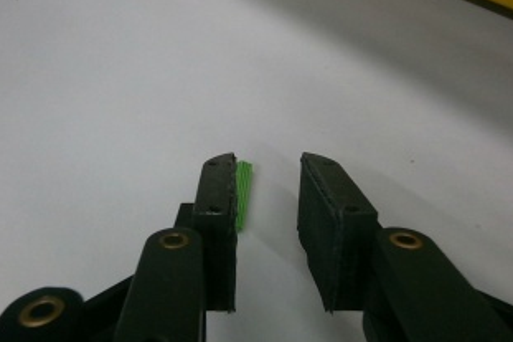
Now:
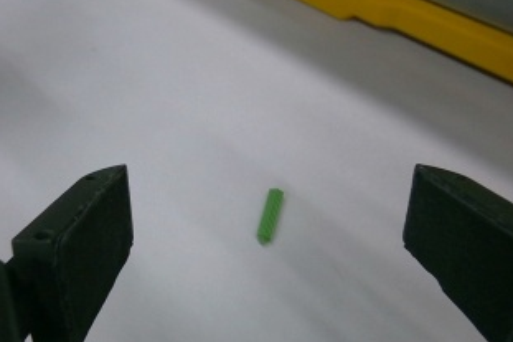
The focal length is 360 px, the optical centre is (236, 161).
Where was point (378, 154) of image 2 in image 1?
[354, 116]
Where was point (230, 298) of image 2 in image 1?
hidden
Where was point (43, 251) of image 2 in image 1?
on the gripper
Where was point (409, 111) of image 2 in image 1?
[398, 61]
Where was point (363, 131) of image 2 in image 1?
[337, 87]
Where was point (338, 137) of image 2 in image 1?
[305, 96]
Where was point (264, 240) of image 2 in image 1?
hidden
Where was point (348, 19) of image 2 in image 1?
out of view
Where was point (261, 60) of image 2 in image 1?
[216, 4]
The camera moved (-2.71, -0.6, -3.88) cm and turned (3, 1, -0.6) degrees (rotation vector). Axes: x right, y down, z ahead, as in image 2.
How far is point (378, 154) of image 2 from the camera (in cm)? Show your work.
Match in image 1: (354, 116)
Lens distortion: small
Corrected for the turn = (354, 116) rotated by (-3, -1, 0.6) degrees = (347, 136)
Shift in x = 347 − 378 = -31 px
Pixels from centre = 347 − 236 = 111 px
Depth = (focal length × move right − pixels from centre × move ahead) / shift = (360 × (-2.71) − 111 × (-3.88)) / (-31) = (-975.6 − (-430.68)) / (-31) = -544.92 / (-31) = 17.6 cm
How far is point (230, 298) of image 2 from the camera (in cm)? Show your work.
Match in image 1: hidden, so can't triangulate
Estimated depth ≈ 15.0 cm
